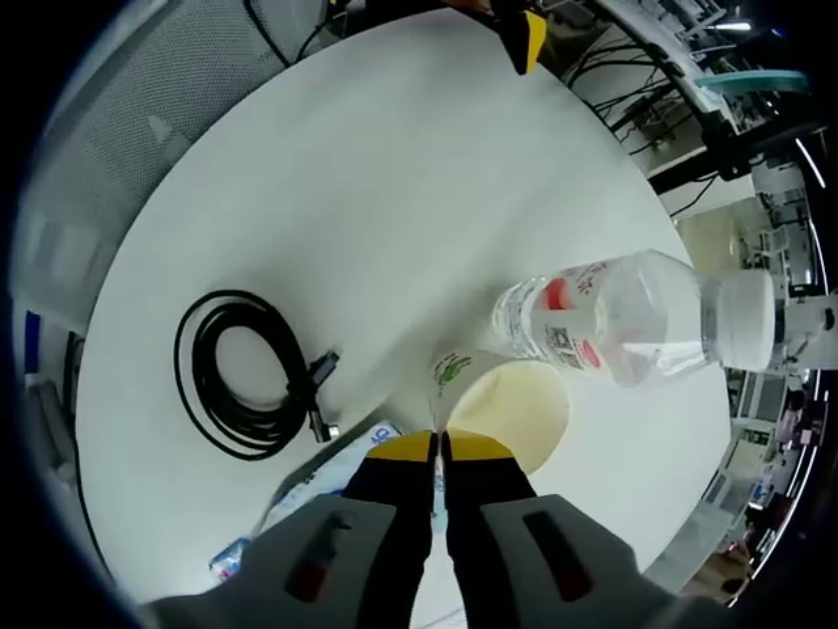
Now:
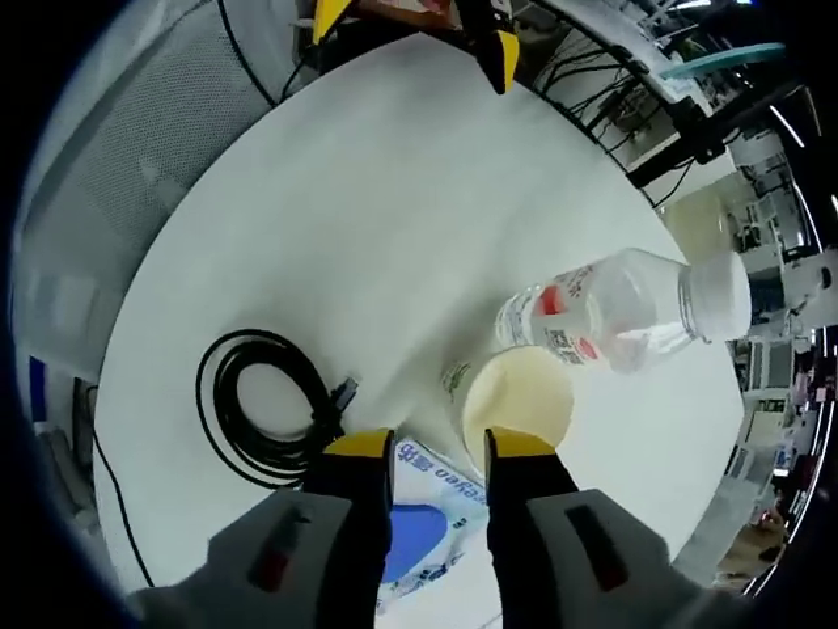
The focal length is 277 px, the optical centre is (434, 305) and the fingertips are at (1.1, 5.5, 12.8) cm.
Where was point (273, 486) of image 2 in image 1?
[242, 456]
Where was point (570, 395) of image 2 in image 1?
[566, 404]
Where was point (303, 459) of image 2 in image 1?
[275, 430]
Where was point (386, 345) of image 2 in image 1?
[375, 322]
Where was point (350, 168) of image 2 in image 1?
[358, 134]
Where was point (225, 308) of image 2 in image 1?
[214, 267]
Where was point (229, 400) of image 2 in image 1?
[207, 362]
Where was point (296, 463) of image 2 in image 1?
[267, 434]
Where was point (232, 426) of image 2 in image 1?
[208, 390]
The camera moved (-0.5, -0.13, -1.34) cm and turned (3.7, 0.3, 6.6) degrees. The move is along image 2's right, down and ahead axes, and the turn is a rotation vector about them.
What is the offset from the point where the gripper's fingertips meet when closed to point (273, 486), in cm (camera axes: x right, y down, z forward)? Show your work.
Match in image 1: (242, 456)
Lens distortion: too large to triangulate
Depth ≈ 13.4 cm
Right of the camera ≈ -11.1 cm
Down from the camera ≈ 12.5 cm
From the fingertips = (right, down, depth) - fingertips = (-11.1, 12.5, 13.4) - (1.1, 5.5, 12.8) = (-12.2, 7.0, 0.6) cm
Between the fingers? no
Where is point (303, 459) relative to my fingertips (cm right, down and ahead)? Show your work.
Match in image 1: (275, 430)
Lens distortion: too large to triangulate
Depth ≈ 16.1 cm
Right of the camera ≈ -9.5 cm
Down from the camera ≈ 11.2 cm
From the fingertips = (right, down, depth) - fingertips = (-9.5, 11.2, 16.1) - (1.1, 5.5, 12.8) = (-10.6, 5.7, 3.3) cm
Between the fingers? no
